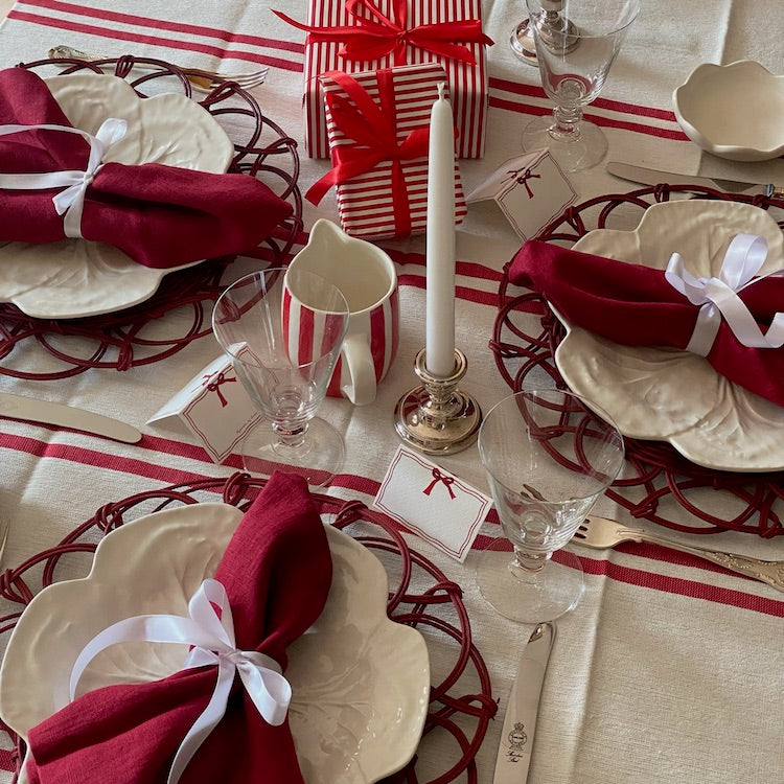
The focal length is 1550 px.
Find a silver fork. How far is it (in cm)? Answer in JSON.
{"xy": [190, 73], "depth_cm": 141.2}
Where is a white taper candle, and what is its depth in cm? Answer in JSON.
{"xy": [441, 240], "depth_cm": 104.0}
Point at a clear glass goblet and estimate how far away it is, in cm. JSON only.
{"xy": [542, 498], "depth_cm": 107.6}
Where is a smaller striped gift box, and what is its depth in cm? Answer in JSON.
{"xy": [382, 150], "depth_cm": 128.8}
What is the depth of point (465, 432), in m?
1.168
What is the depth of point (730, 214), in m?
1.252
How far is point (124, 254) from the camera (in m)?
1.246
